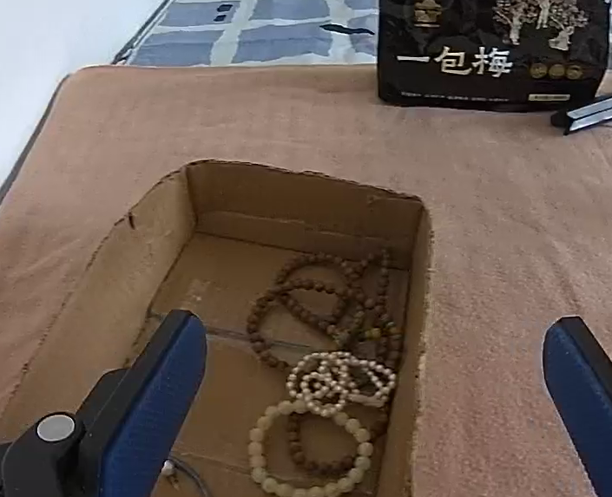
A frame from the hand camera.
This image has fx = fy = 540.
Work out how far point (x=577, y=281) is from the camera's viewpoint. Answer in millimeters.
336 mm
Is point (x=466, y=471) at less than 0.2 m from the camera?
No
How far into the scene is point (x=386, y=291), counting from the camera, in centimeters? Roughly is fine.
31 cm
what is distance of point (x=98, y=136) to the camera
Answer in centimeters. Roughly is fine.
48 cm
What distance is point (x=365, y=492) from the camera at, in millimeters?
241 mm
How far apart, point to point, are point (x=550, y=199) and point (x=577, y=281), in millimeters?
92 mm
